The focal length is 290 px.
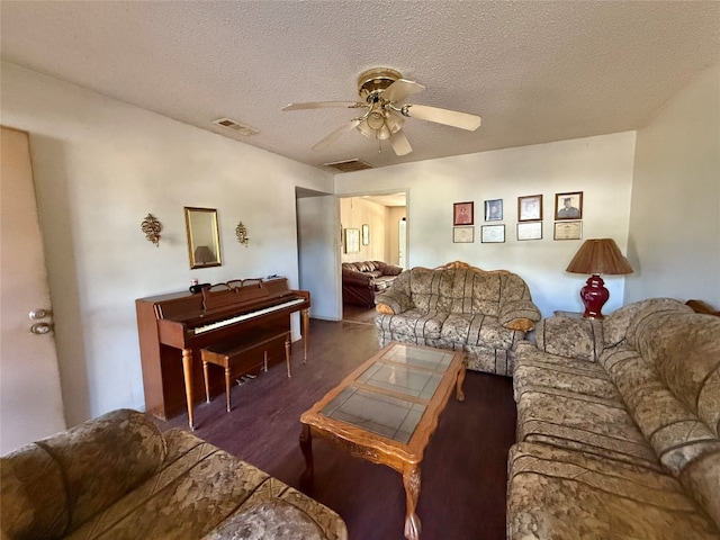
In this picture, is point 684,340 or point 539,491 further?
point 684,340

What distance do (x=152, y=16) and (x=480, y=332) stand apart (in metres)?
3.23

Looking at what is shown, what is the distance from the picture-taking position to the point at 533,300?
360 cm

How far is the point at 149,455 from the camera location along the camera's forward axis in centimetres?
116

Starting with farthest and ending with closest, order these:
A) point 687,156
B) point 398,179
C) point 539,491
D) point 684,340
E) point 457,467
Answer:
point 398,179, point 687,156, point 457,467, point 684,340, point 539,491

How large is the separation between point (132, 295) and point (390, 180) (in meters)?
3.42

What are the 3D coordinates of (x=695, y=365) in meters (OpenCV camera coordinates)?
(1.48, 0.42, 1.28)

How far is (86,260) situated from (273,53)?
1902mm

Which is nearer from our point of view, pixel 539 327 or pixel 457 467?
pixel 457 467

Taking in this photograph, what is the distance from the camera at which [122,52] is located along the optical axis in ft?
5.36

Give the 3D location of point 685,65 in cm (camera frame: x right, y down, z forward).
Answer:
(205, -128, 183)

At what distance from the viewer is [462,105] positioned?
2348 millimetres

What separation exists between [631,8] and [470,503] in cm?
253

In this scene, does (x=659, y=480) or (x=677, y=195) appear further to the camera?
(x=677, y=195)

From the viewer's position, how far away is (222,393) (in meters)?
2.68

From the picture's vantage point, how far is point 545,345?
2240mm

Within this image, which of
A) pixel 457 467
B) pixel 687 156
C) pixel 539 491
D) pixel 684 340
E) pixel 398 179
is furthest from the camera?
pixel 398 179

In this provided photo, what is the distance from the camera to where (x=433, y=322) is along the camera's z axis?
312 centimetres

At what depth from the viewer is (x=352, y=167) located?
4309mm

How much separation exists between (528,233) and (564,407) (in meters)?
2.49

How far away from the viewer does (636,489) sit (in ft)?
3.44

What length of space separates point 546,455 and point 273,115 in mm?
2881

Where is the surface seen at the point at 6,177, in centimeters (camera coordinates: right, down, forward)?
(-199, -52, 163)
